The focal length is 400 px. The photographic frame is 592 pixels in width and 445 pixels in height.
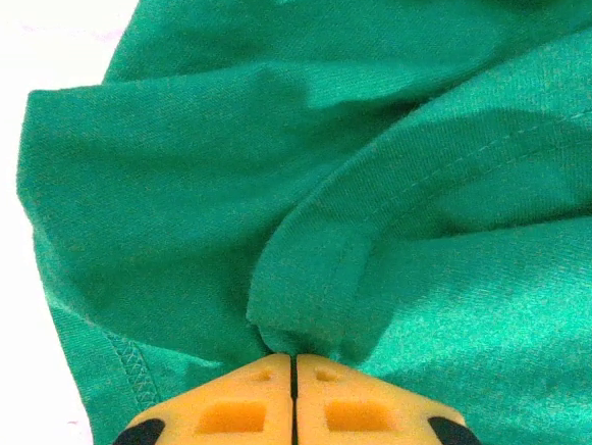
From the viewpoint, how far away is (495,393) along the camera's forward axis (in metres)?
0.089

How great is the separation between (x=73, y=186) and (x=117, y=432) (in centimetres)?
6.3

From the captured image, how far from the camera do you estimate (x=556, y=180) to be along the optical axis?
0.086m

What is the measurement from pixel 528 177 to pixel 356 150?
0.038 m

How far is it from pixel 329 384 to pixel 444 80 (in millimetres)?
68

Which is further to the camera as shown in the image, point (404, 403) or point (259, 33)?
point (259, 33)

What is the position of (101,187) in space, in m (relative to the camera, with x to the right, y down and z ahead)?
(-0.042, -0.008, 0.085)

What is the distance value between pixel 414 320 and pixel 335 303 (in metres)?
0.017

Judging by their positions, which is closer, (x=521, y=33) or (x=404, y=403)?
(x=404, y=403)

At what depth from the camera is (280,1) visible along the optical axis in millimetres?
88

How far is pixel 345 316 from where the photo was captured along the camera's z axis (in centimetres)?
8.6

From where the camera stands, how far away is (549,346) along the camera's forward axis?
0.281 feet

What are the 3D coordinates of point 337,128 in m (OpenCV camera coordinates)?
(0.009, -0.021, 0.091)

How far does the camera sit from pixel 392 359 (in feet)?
0.290

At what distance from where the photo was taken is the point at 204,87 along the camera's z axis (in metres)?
0.085

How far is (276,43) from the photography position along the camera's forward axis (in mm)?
90

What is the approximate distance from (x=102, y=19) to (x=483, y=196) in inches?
3.88

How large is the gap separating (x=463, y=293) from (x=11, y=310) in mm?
110

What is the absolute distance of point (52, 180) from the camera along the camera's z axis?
83 mm

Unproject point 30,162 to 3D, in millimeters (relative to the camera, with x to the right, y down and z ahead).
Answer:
(-56, -12, 82)
